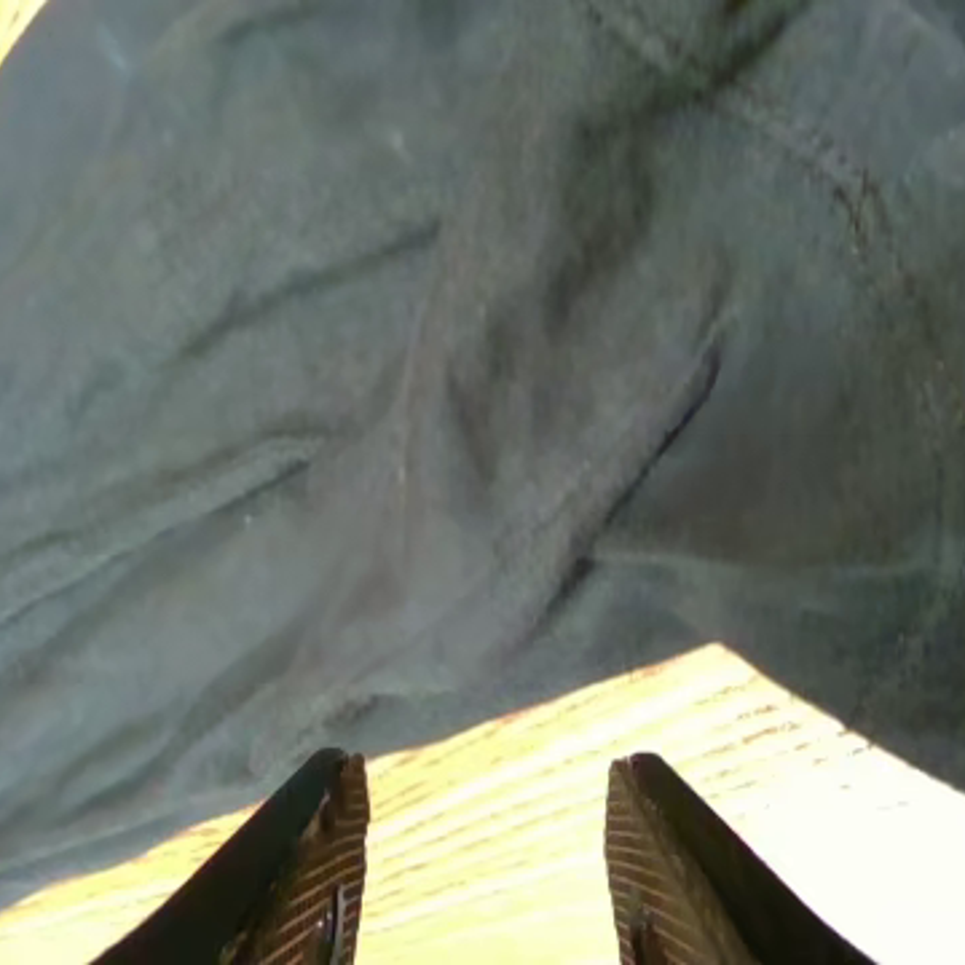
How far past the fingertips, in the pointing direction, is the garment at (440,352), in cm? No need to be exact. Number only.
8

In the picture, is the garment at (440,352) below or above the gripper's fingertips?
above

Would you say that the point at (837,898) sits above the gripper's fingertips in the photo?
no

